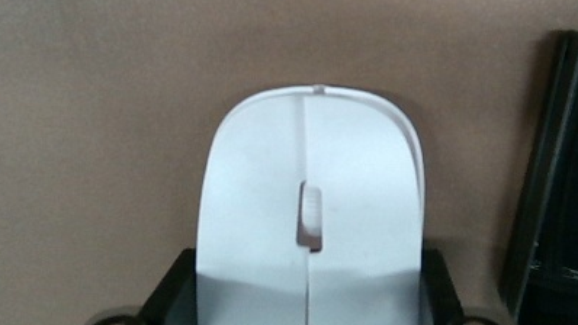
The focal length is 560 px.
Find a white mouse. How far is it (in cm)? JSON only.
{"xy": [314, 187], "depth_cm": 13.9}
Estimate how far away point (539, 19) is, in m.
0.144
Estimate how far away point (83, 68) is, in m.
0.148
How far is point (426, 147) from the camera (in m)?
0.151
